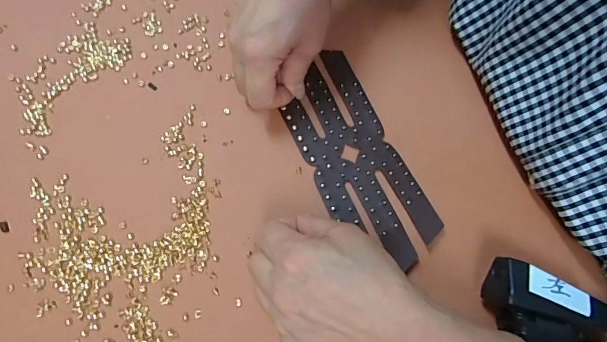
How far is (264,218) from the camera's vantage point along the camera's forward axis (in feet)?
1.006

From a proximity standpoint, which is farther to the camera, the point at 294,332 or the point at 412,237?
the point at 412,237

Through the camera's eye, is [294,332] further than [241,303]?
No

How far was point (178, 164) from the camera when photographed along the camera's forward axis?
31.9 cm

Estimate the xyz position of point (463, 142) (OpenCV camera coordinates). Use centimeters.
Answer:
(12.0, -2.2, 30.3)

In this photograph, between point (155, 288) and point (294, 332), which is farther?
point (155, 288)

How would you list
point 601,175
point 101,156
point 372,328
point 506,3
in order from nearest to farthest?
point 372,328 → point 601,175 → point 506,3 → point 101,156

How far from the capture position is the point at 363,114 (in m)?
0.328

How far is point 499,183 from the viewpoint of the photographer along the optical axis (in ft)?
0.996

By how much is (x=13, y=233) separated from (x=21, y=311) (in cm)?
5.8

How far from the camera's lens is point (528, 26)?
258mm

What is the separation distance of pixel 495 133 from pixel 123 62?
0.307 m

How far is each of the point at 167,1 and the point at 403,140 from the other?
0.242 m

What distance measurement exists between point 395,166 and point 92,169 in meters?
0.237

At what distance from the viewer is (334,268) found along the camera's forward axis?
0.751 feet

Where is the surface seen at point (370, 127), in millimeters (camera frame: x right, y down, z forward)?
(53, -34, 325)

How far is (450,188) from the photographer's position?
30.1 cm

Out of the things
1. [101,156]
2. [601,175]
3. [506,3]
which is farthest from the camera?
[101,156]

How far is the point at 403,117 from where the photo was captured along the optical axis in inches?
12.41

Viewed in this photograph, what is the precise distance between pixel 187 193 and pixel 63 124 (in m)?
0.121

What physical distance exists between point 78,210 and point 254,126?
148mm

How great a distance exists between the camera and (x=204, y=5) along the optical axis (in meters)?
0.362

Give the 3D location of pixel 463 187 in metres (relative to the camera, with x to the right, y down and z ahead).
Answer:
(0.119, 0.012, 0.302)
